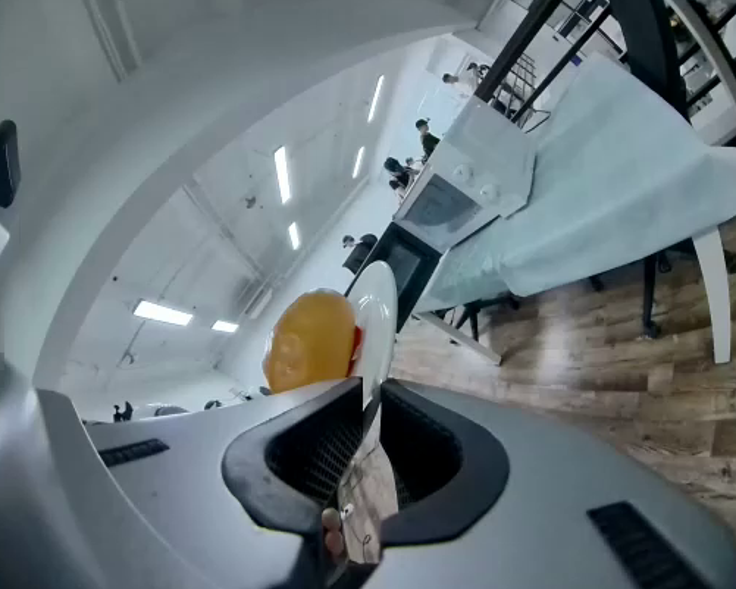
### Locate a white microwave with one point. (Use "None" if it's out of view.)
column 453, row 196

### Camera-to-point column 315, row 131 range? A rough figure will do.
roughly 138 inches

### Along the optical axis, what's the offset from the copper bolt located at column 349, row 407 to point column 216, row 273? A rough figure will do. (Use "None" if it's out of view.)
None

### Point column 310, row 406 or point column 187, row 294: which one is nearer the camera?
point column 310, row 406

